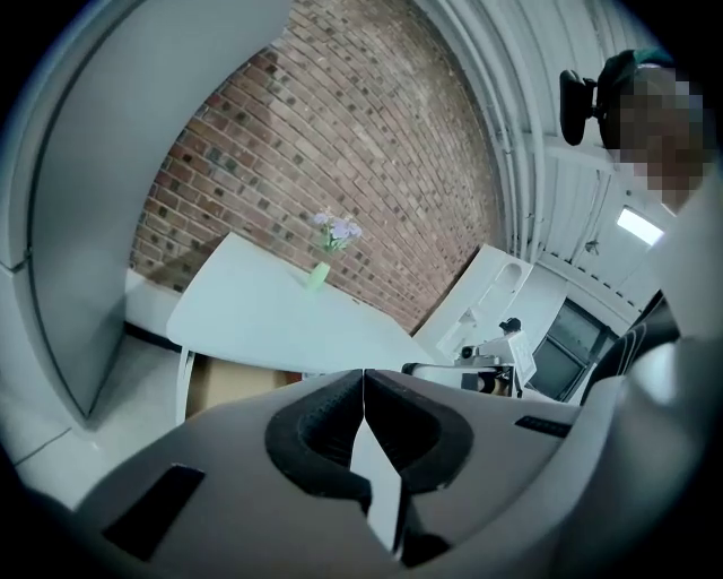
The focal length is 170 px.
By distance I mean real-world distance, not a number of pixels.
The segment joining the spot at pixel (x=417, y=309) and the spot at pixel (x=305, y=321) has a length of 55.6 inches.
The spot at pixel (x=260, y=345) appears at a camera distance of 11.0 inches.
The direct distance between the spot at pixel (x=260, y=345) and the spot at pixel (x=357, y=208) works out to 31.8 inches.
